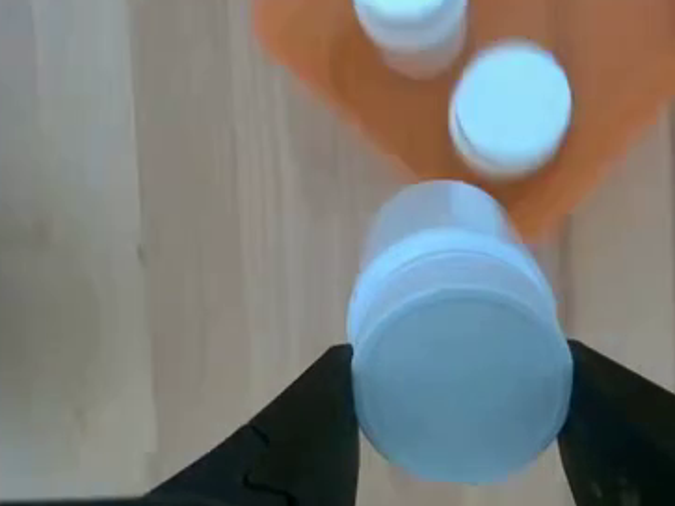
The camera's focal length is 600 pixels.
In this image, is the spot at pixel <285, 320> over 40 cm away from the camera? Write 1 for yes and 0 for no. 0
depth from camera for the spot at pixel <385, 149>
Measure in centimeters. 25.8
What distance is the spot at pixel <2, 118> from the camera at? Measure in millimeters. 291
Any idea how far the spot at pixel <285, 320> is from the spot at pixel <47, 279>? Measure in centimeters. 11.5
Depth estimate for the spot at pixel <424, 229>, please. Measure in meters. 0.114
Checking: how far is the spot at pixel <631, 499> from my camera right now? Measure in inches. 2.8
